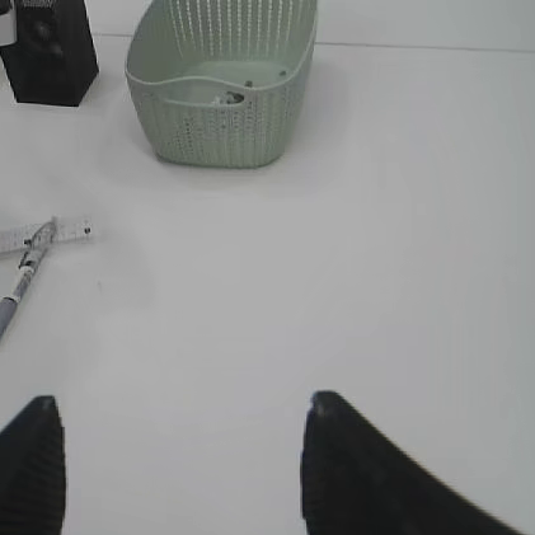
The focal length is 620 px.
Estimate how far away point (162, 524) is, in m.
0.370
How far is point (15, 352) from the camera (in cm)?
45.9
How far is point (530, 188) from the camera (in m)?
0.518
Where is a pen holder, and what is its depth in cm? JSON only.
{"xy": [50, 52], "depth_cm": 61.6}
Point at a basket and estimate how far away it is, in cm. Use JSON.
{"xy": [221, 89], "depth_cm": 52.0}
